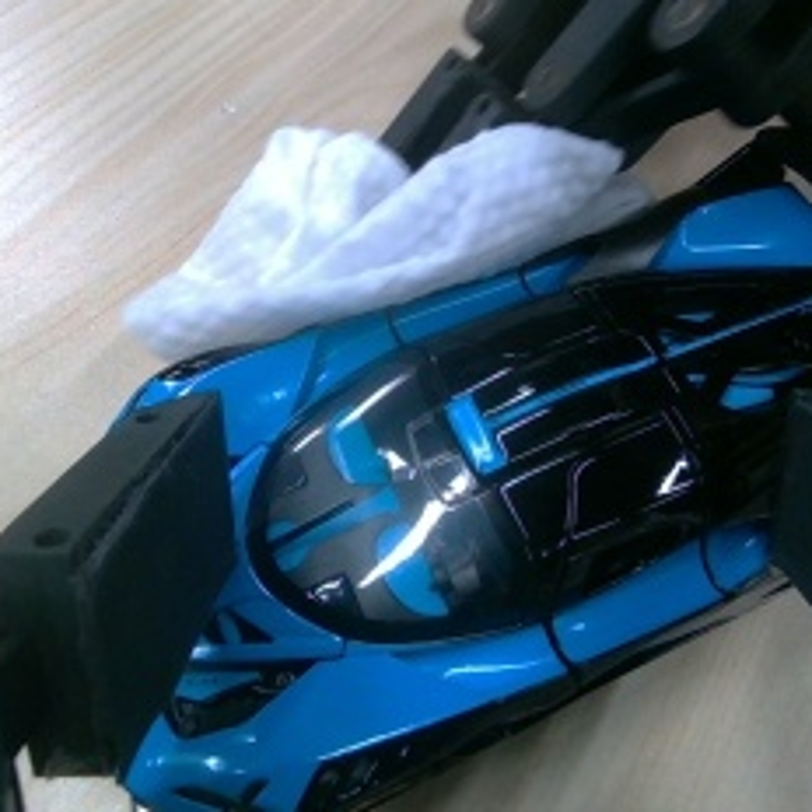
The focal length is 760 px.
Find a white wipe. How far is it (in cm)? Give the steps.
Pixel: (344, 236)
Endpoints: (186, 260), (596, 143)
Size in pixels = √((596 - 186)² + (260 - 143)²) = 426 px
True size ≈ 6.6 cm
Depth = focal length × true size / size in pixels = 760 × 6.6 / 426 = 11.8 cm
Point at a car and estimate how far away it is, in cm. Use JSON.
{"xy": [505, 439], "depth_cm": 9.9}
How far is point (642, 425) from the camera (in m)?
0.101
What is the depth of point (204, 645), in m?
0.089
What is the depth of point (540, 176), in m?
0.109
